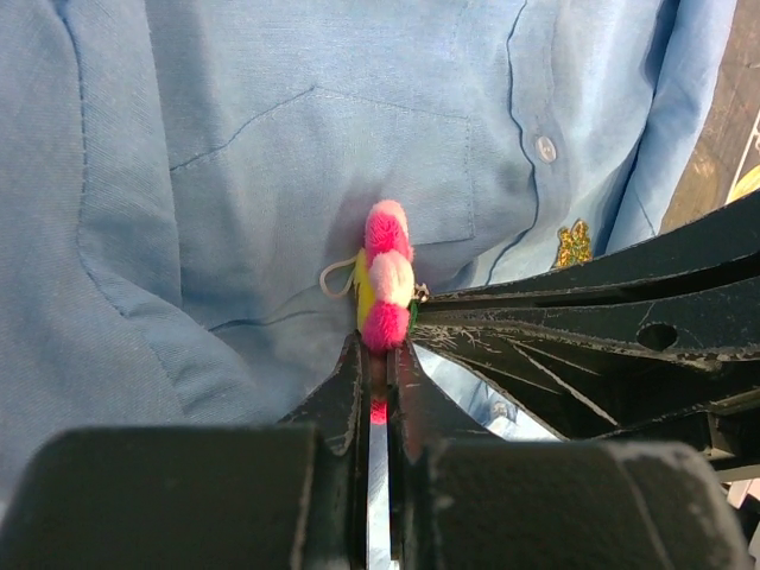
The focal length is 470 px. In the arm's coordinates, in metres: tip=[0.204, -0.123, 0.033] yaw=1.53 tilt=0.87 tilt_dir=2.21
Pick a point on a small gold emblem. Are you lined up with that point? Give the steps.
Small gold emblem: at (572, 244)
Spot straight below the gripper: (339, 322)
Offset right in the picture ≈ 0.167 m
Offset up in the picture ≈ -0.005 m (measured parallel to the ground, though from here the point appears above the landing spot)
Picture right, in the arm's axes = (cos(yaw), sin(yaw)) = (cos(1.53), sin(1.53)) = (0.041, 0.999)
Picture up, in the arm's axes = (-sin(yaw), cos(yaw)) = (-0.999, 0.041)
Move = offset right × picture right + offset up × picture up = 0.167 × (0.041, 0.999) + (-0.005) × (-0.999, 0.041) = (0.012, 0.167) m
New position = tip + move = (0.204, -0.123) + (0.012, 0.167) = (0.216, 0.044) m
Distance to move = √(0.012² + 0.167²) = 0.167 m
Lined up (within 0.02 m)? 0.167 ≥ 0.02, so no
